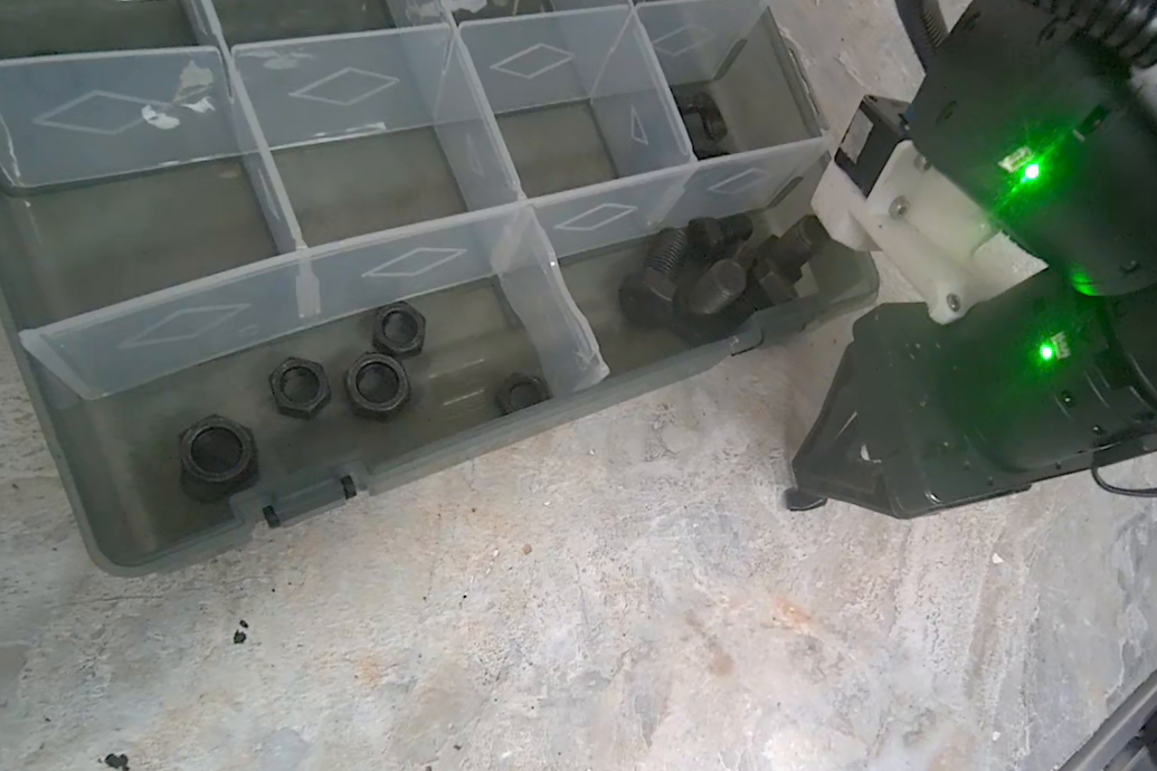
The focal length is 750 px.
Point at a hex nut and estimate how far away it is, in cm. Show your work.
Position in the image: (214, 441)
Endpoints: (213, 415), (221, 498)
Size in the image = √((221 − 213)² + (498 − 415)²) = 83 px
Physical size ≈ 2.5 cm
Depth = focal length × physical size / size in the image = 750 × 2.5 / 83 = 22.6 cm
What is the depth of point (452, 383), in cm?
29.0
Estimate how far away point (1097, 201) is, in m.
0.173
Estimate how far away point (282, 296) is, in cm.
23.9
